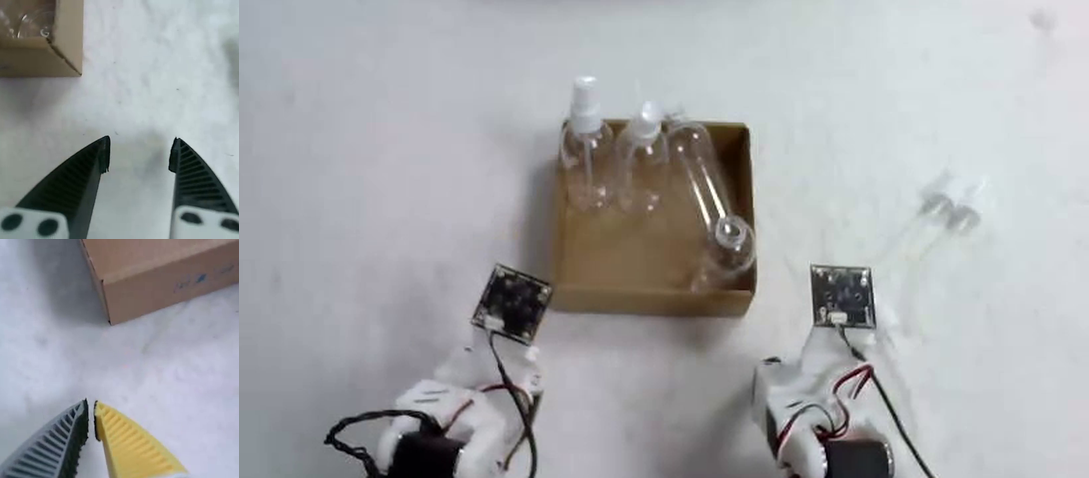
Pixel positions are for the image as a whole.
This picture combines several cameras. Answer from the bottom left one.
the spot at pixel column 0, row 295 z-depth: 155 mm.
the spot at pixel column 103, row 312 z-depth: 152 mm.
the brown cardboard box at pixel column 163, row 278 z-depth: 110 mm.
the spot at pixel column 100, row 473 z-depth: 135 mm.
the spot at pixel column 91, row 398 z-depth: 142 mm.
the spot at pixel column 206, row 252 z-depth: 99 mm.
